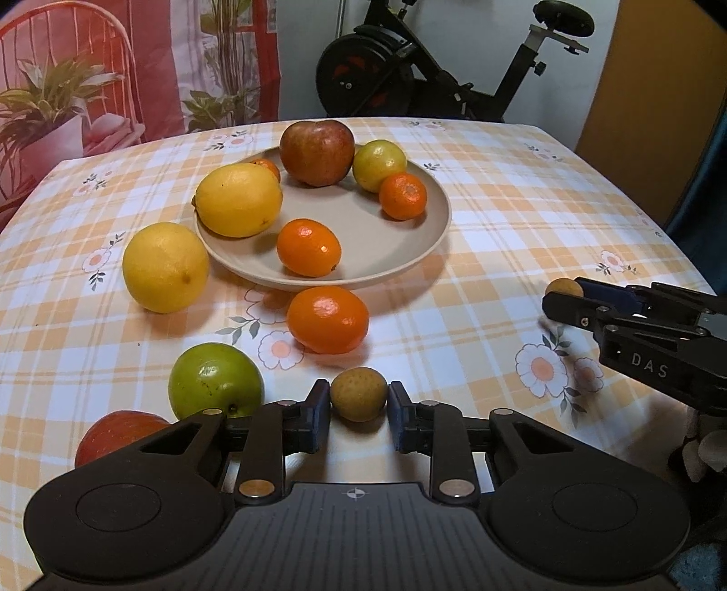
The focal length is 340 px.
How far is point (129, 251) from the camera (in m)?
0.169
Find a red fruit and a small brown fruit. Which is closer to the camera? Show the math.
Red fruit: at (118, 433), depth ≈ 9.9 cm
Small brown fruit: at (358, 393), depth ≈ 14.3 cm
Comparison: 9.9 < 14.3
Closer to the camera: red fruit
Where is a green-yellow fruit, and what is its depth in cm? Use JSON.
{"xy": [379, 164], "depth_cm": 26.0}
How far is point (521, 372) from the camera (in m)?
0.187
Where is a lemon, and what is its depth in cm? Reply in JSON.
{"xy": [239, 200], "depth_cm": 20.9}
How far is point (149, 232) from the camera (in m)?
0.172
